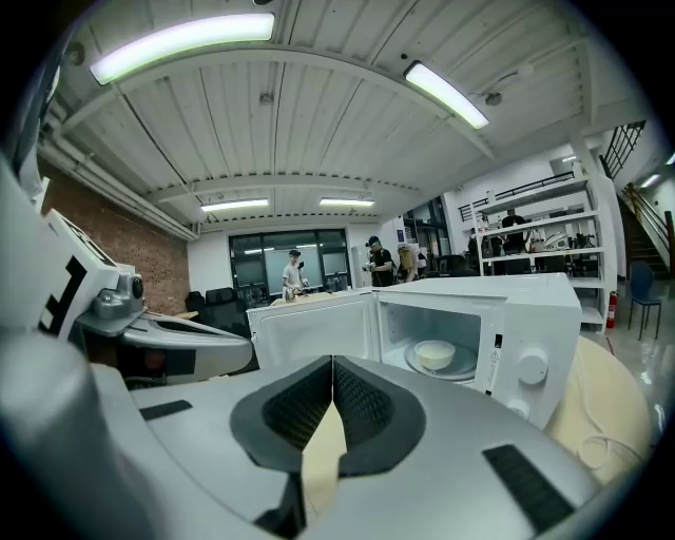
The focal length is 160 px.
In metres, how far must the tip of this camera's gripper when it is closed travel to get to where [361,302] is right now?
0.36

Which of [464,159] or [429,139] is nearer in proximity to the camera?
[429,139]

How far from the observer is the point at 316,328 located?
42.8 cm

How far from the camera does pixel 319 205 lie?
3877 mm

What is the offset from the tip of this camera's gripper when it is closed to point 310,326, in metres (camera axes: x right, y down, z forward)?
(-0.060, 0.081, 0.316)

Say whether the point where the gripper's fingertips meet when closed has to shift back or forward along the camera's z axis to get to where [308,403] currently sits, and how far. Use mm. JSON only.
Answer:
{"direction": "back", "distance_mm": 30}

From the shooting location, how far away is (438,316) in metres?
0.53

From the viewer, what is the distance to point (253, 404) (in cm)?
4.8

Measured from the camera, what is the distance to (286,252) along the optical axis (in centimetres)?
452.5

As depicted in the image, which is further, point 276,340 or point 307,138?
point 307,138

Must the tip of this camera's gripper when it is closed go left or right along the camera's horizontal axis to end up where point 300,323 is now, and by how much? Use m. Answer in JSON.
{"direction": "left", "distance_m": 0.087}

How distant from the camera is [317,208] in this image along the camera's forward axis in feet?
13.42

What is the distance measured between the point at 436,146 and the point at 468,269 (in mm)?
2291

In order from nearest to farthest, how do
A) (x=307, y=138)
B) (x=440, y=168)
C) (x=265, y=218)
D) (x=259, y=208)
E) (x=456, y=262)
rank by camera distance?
(x=456, y=262) < (x=307, y=138) < (x=440, y=168) < (x=259, y=208) < (x=265, y=218)

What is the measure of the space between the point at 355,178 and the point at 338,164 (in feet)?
2.14

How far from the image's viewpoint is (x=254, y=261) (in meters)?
4.22

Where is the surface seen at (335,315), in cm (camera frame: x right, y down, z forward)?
(0.2, 10.9, 44.2)

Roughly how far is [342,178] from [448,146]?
1.98 meters

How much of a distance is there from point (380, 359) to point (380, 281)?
89.54 inches

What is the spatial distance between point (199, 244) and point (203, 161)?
2.86m

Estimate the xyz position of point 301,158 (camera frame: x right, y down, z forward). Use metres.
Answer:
(-0.524, -1.823, 2.096)

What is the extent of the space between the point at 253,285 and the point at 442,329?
14.924ft

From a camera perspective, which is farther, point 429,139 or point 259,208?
point 259,208

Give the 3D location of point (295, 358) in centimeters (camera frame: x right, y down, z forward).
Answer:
(-10.9, 22.4, 40.8)

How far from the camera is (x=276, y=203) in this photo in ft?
11.20

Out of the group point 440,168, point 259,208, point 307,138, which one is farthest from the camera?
point 259,208

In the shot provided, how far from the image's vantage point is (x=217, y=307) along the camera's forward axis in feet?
4.71
